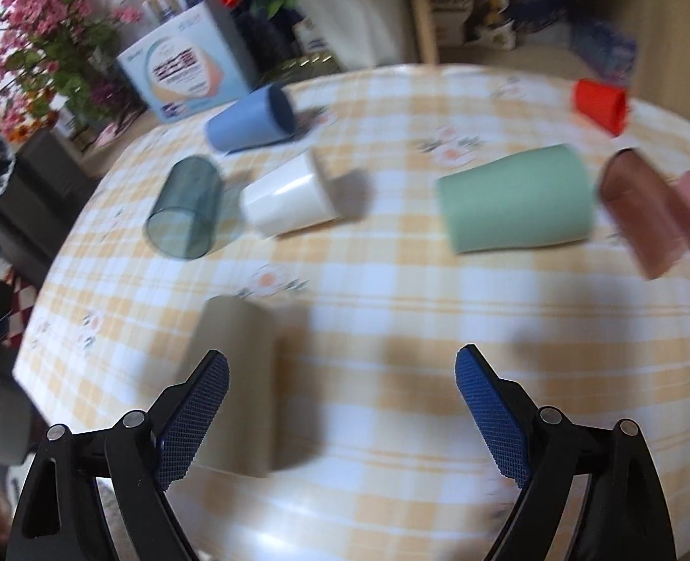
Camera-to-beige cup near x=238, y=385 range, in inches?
6.3 inches
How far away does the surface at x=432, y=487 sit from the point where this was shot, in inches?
5.9 inches
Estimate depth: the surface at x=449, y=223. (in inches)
7.4 inches
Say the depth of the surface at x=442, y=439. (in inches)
6.4 inches
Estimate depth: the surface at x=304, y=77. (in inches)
20.6 inches
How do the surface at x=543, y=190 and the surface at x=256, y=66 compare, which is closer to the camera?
The surface at x=543, y=190
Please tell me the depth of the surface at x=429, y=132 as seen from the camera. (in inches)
11.9 inches
